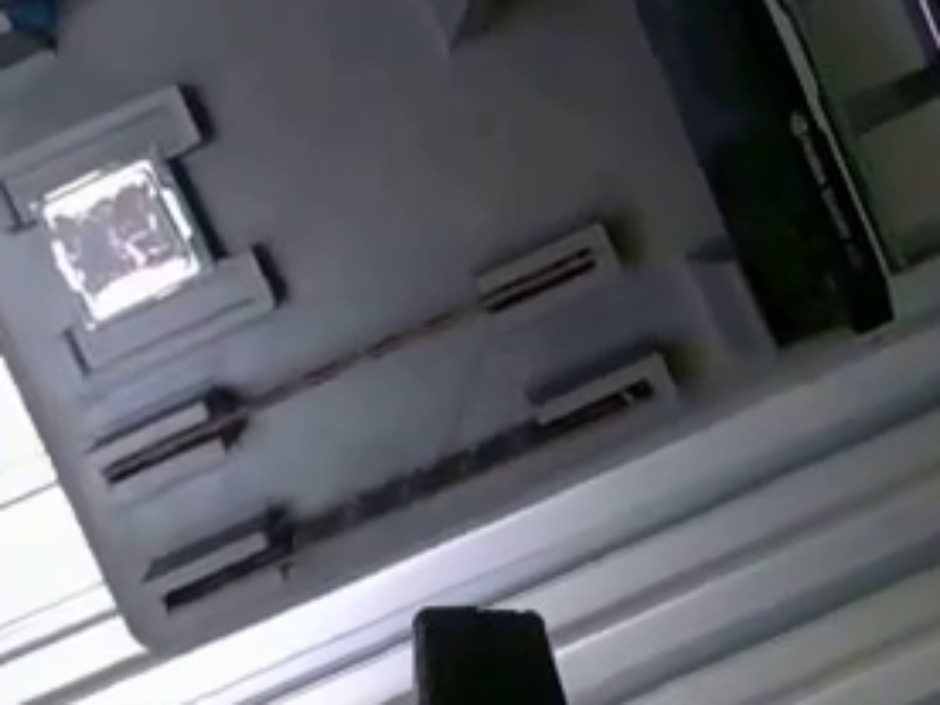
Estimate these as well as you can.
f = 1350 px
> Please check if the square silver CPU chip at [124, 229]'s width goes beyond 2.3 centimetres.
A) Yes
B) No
A)
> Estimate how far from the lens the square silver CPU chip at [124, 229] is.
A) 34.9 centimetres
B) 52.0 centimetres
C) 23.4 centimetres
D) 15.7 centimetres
A)
